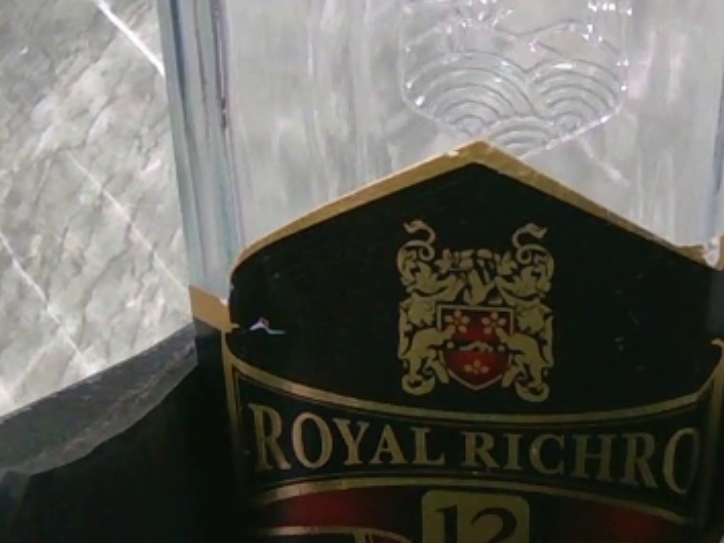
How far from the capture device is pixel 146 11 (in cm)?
34.8

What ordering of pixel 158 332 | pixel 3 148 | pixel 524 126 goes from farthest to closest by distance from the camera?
pixel 3 148 → pixel 158 332 → pixel 524 126

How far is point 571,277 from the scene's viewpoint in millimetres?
84

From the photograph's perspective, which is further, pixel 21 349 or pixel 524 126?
pixel 21 349

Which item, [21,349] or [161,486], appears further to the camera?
[21,349]

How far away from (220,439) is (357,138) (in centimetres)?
4.5

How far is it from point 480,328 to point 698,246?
23 millimetres

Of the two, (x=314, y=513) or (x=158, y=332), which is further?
(x=158, y=332)

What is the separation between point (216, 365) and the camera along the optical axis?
0.348 ft

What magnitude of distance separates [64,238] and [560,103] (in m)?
0.255

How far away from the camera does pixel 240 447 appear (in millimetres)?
104

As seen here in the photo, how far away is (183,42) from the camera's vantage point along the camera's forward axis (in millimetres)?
90

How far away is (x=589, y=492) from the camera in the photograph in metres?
0.094

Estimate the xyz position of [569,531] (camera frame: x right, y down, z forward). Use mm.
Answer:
(23, 29, 97)

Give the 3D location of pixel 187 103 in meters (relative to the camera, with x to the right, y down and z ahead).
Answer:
(-0.017, -0.017, 0.092)

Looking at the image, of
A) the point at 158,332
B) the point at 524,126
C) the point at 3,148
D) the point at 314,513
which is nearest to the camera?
the point at 524,126

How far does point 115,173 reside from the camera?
316 millimetres

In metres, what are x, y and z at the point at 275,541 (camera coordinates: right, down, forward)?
(-0.009, 0.030, 0.106)

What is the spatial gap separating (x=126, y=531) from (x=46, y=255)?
23.1cm

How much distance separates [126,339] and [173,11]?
20.7 cm

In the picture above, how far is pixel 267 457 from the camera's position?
0.333 feet

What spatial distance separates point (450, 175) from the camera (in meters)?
0.083
